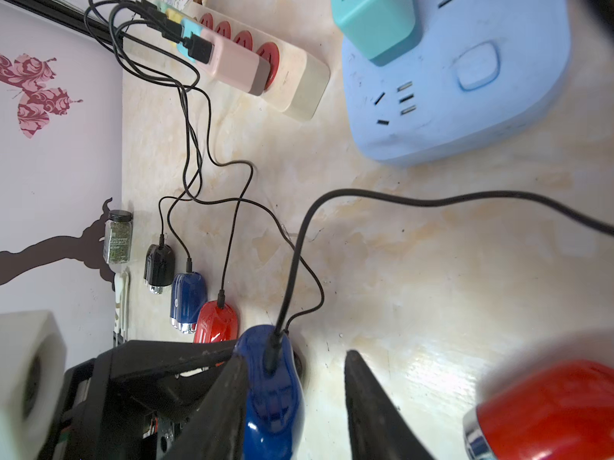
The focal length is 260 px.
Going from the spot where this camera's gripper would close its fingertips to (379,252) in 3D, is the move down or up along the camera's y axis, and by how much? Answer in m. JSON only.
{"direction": "up", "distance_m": 0.033}

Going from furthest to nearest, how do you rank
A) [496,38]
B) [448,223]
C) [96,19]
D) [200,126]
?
[96,19]
[200,126]
[448,223]
[496,38]

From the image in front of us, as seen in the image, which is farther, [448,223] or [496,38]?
[448,223]

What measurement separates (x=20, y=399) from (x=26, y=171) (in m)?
0.740

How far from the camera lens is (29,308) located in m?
0.546

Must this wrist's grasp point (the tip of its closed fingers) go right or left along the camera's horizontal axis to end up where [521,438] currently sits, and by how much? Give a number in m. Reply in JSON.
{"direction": "right", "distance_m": 0.092}

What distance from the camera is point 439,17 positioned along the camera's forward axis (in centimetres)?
12.8

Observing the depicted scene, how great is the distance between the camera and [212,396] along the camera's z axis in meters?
0.073

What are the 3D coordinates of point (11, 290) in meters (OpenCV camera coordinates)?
(-0.634, 0.122, 0.526)

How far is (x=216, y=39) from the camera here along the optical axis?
0.174 meters

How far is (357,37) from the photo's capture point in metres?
0.122

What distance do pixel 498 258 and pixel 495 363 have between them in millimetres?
52

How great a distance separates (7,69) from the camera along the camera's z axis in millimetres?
519

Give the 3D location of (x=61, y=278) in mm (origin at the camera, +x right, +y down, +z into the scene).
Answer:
(-582, 106, 587)

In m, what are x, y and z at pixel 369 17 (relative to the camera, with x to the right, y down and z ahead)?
(0.027, -0.087, 0.112)

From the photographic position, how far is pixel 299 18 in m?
0.230

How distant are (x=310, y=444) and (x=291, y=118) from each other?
10.62 inches

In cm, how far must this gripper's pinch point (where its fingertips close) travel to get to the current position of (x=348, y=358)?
2.0

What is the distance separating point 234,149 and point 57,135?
1.943 feet

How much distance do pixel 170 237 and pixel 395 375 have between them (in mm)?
384

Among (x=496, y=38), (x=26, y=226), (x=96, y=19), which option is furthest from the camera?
(x=96, y=19)

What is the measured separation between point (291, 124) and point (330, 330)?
0.174 metres

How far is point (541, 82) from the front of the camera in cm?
10.7

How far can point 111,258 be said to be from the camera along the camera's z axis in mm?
543

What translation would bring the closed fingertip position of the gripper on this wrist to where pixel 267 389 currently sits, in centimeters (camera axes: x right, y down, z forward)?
(-1.3, 1.7, 1.6)

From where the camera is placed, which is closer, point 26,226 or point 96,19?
point 26,226

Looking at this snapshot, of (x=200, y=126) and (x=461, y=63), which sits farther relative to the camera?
(x=200, y=126)
